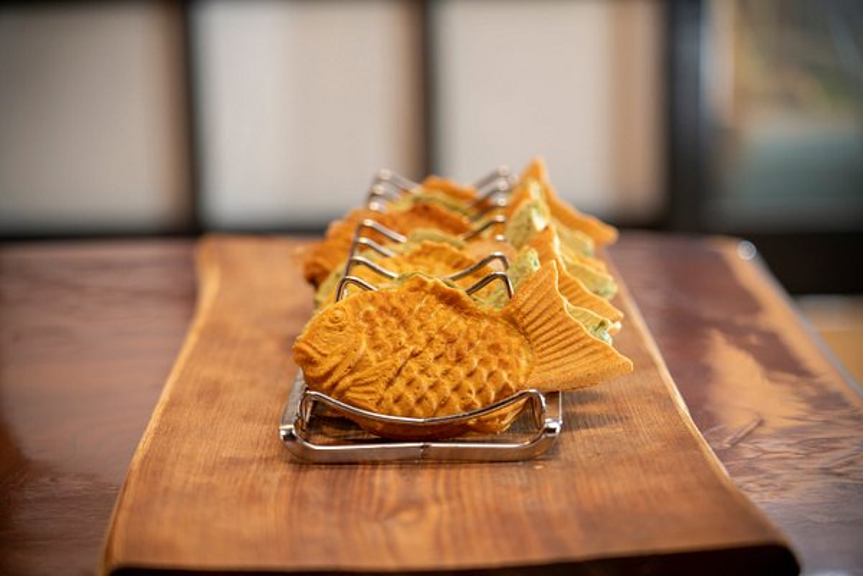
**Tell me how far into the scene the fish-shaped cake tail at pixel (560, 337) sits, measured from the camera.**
93.1 centimeters

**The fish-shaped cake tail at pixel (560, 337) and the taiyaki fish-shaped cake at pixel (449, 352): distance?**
4.9 centimeters

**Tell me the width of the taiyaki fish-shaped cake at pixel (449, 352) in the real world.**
6.5 centimeters

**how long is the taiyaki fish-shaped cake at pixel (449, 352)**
14.3 centimeters

